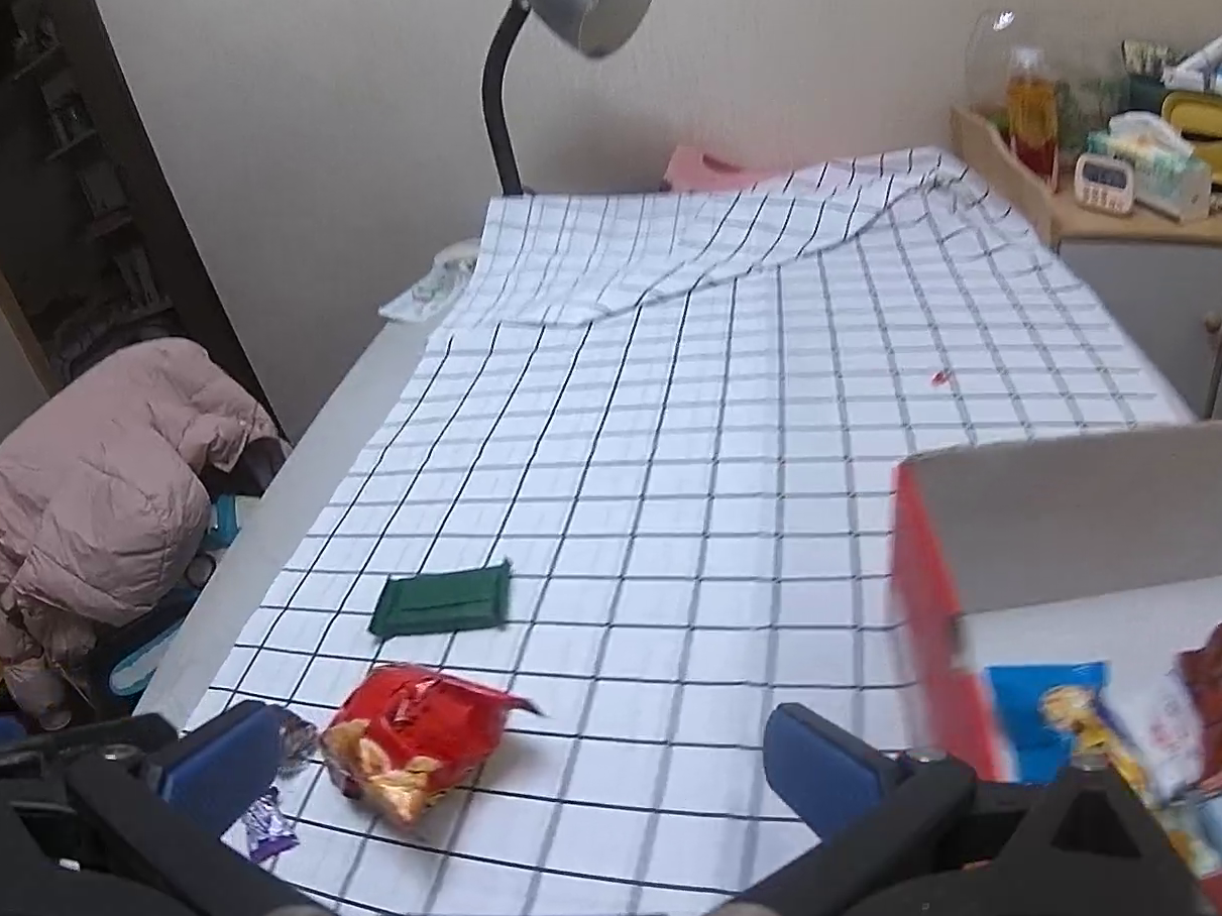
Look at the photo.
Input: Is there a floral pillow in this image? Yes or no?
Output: no
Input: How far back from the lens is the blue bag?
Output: 0.270 meters
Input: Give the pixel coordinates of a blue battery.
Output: The camera can't see the blue battery from here.
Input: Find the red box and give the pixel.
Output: <932, 635>
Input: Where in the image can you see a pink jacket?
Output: <105, 473>
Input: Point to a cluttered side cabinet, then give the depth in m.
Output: <1142, 298>, 0.628 meters
